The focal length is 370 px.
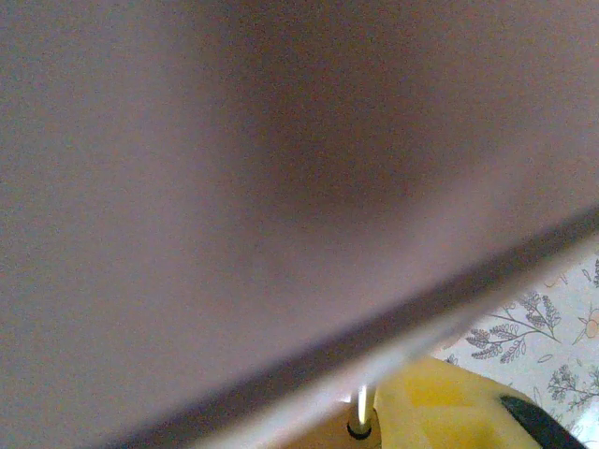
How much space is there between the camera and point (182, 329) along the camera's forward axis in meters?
0.101

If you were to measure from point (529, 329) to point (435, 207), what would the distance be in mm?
79

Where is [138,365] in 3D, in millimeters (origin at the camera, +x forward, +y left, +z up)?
(97, 44, -38)

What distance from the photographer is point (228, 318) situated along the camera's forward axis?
106 millimetres

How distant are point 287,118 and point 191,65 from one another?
1.14 inches

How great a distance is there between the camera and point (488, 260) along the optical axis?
14.3cm

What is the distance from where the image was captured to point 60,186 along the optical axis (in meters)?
0.083

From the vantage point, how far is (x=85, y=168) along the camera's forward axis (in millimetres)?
85

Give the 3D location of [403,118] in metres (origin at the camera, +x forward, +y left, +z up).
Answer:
(0.122, -0.034, 0.036)

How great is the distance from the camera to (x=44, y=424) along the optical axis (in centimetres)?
8.7

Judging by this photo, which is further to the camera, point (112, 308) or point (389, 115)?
point (389, 115)

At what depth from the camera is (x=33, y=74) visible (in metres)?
0.080

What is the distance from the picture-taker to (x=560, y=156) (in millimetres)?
161

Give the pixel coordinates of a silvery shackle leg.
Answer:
(363,404)

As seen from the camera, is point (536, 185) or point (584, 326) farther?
point (584, 326)

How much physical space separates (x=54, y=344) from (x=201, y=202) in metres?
0.049
